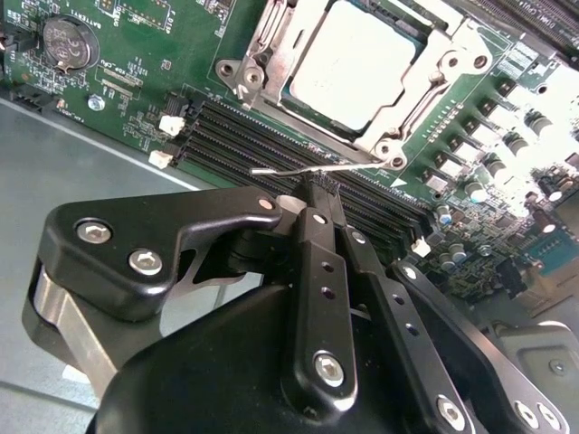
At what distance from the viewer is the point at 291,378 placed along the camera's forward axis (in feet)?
0.20

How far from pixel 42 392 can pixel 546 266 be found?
245 millimetres

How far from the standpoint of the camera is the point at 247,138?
0.586ft

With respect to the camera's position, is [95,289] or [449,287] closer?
[95,289]

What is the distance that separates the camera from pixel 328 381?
0.203 feet

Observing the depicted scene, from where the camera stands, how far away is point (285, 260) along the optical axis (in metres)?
0.11

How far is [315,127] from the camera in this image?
0.17 metres

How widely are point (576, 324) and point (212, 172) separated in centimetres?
20.6

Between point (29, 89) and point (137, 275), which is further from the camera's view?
point (29, 89)

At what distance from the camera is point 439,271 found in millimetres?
228

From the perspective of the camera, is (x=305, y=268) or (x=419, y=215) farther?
(x=419, y=215)

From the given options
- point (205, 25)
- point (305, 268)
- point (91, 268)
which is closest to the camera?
point (91, 268)

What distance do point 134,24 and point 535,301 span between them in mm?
250

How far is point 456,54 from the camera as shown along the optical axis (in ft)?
0.47

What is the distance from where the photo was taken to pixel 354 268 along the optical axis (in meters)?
0.11

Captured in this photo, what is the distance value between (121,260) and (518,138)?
178 mm

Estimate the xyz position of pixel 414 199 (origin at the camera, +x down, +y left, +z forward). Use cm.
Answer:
(-0.9, -6.9, 19.6)

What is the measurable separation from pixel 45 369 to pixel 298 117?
0.14 m

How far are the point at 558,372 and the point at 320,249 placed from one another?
14.8cm

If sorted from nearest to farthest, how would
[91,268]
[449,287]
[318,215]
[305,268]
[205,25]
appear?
1. [91,268]
2. [305,268]
3. [318,215]
4. [205,25]
5. [449,287]

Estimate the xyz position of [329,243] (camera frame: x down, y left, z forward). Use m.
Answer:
(0.009, -0.013, 0.111)

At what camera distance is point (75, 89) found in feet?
0.57

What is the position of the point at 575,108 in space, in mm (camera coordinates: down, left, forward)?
(-48, -128, 158)
